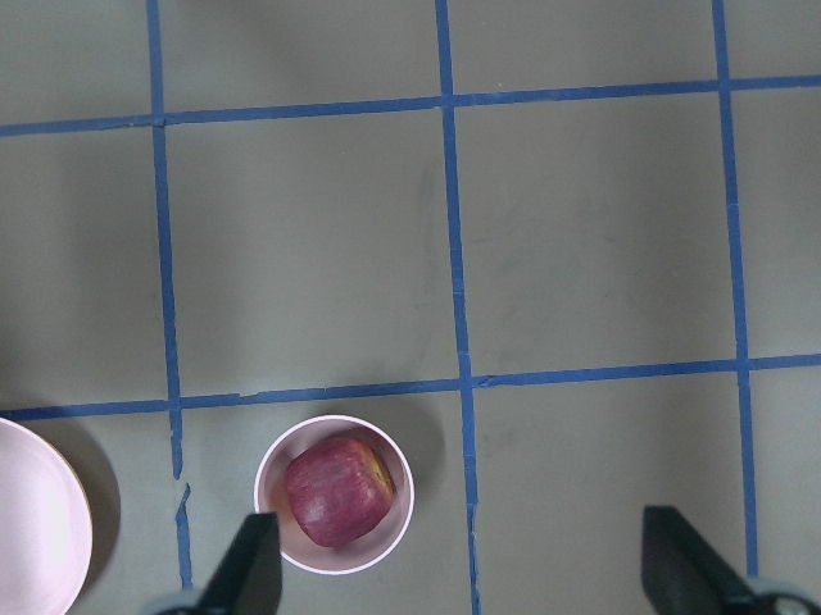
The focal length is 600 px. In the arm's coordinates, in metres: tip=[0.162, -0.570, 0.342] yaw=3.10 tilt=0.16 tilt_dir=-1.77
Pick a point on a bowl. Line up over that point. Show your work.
Bowl: at (372, 547)
Spot straight below the gripper: (422, 400)
Offset right in the image ≈ -0.042 m
Offset up in the image ≈ -0.111 m
Image right, in the arm's axes = (cos(yaw), sin(yaw)) = (cos(3.10), sin(3.10)) = (-0.999, 0.042)
Image up, in the arm's axes = (-sin(yaw), cos(yaw)) = (-0.042, -0.999)
Move = offset right × image right + offset up × image up = -0.042 × (-0.999, 0.042) + (-0.111) × (-0.042, -0.999) = (0.047, 0.109) m
Target = tip + move = (0.162, -0.570) + (0.047, 0.109) = (0.209, -0.461) m
Length of the move = √(0.047² + 0.109²) = 0.119 m
Lined up to begin with (within 0.02 m)? 0.119 ≥ 0.02, so no
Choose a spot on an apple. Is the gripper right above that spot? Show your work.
Apple: at (338, 483)
Spot straight below the gripper: (422, 400)
Offset right in the image ≈ -0.067 m
Offset up in the image ≈ -0.057 m
Image right, in the arm's axes = (cos(yaw), sin(yaw)) = (cos(3.10), sin(3.10)) = (-0.999, 0.042)
Image up, in the arm's axes = (-sin(yaw), cos(yaw)) = (-0.042, -0.999)
Move = offset right × image right + offset up × image up = -0.067 × (-0.999, 0.042) + (-0.057) × (-0.042, -0.999) = (0.069, 0.054) m
Target = tip + move = (0.162, -0.570) + (0.069, 0.054) = (0.231, -0.516) m
Length of the move = √(0.069² + 0.054²) = 0.088 m
Lined up (within 0.02 m)? 0.088 ≥ 0.02, so no
